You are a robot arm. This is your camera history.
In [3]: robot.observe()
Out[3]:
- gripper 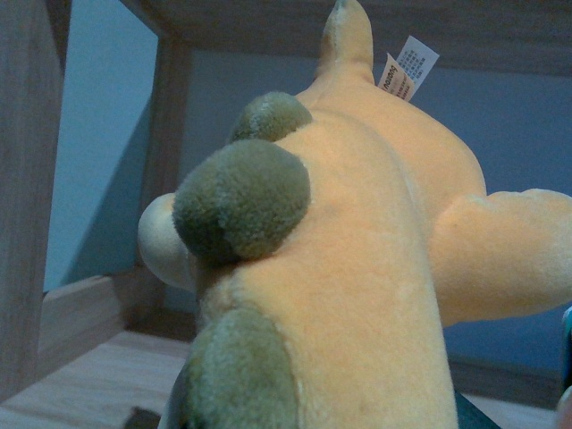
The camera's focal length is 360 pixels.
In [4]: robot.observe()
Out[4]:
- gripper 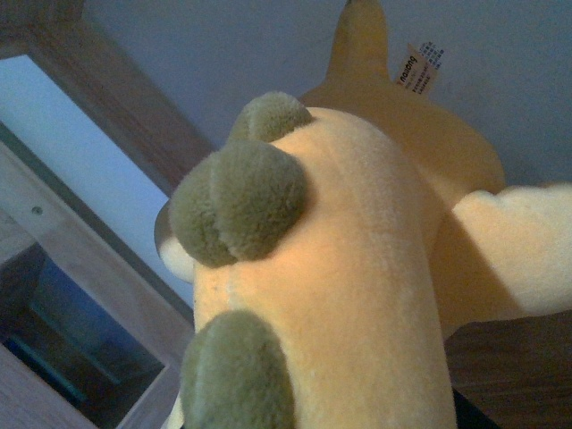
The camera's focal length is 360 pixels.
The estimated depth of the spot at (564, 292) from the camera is 109 millimetres.
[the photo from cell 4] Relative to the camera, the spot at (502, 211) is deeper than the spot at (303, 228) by 49 millimetres.
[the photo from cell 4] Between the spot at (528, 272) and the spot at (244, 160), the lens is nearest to the spot at (244, 160).
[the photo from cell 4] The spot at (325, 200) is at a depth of 72 millimetres.
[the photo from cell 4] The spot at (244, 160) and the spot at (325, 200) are 18 millimetres apart.
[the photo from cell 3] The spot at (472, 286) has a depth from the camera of 118 millimetres.
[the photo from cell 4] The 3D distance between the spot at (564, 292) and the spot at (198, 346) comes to 112 millimetres.
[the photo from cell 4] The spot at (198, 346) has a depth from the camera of 63 millimetres.
